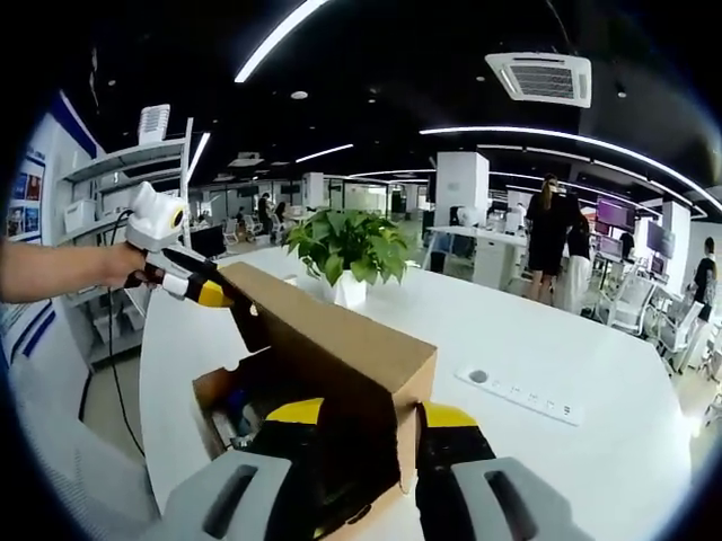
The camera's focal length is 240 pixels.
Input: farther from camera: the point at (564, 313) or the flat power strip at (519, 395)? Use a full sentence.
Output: In this photo, of the point at (564, 313) and the flat power strip at (519, 395), the more distant one is the point at (564, 313).
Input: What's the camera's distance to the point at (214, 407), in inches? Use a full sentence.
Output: The camera sees the point at (214, 407) at a depth of 11.6 inches.
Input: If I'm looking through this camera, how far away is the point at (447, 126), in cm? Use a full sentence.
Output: From where the picture was taken, the point at (447, 126) is about 335.4 centimeters away.
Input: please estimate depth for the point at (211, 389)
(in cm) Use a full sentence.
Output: Seen from the camera, the point at (211, 389) lies at a depth of 29.5 centimeters.
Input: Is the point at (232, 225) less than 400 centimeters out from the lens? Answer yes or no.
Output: no
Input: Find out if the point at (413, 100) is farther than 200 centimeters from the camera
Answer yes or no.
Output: yes
